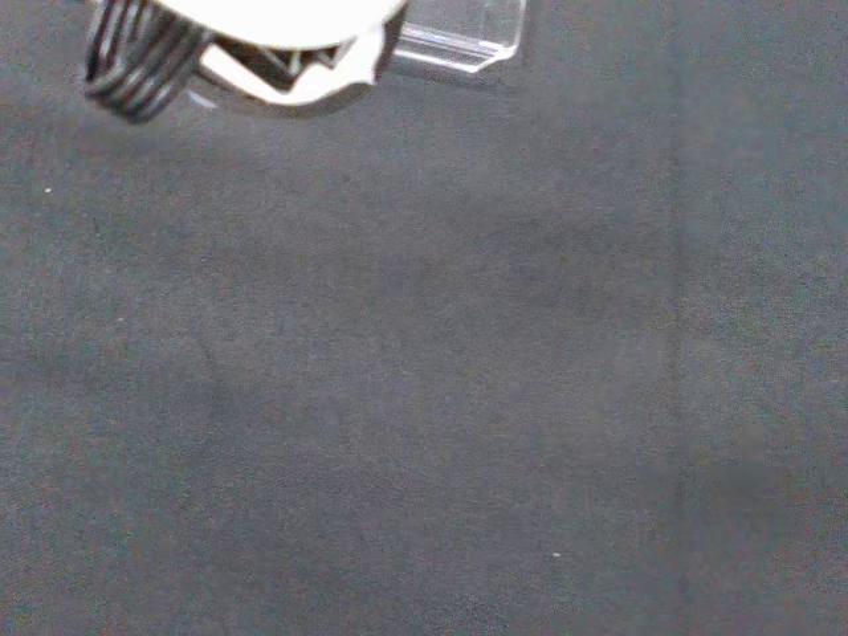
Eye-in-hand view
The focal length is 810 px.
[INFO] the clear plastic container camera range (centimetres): 28
